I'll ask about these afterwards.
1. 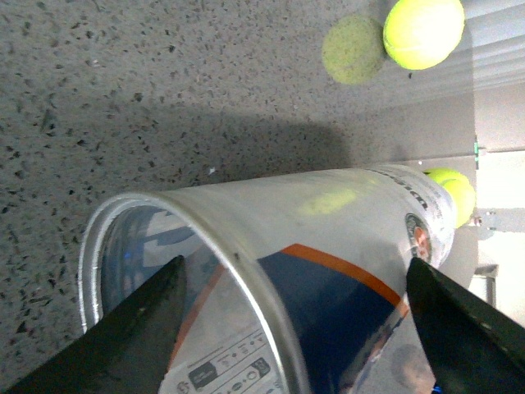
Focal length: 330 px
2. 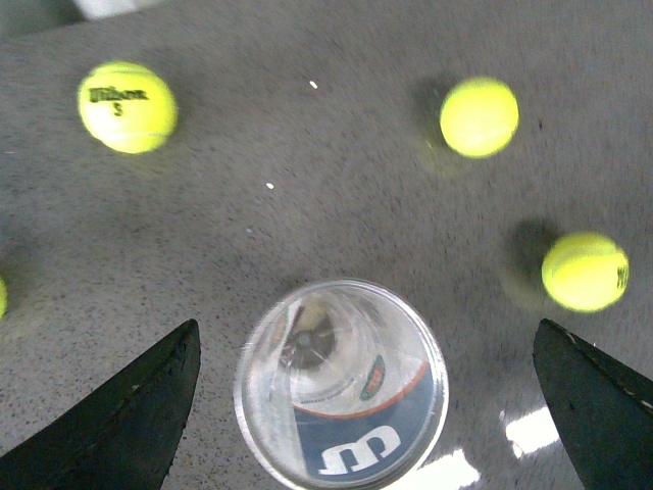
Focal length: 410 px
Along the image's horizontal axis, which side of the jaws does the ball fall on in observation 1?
Right
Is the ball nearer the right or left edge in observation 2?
Left
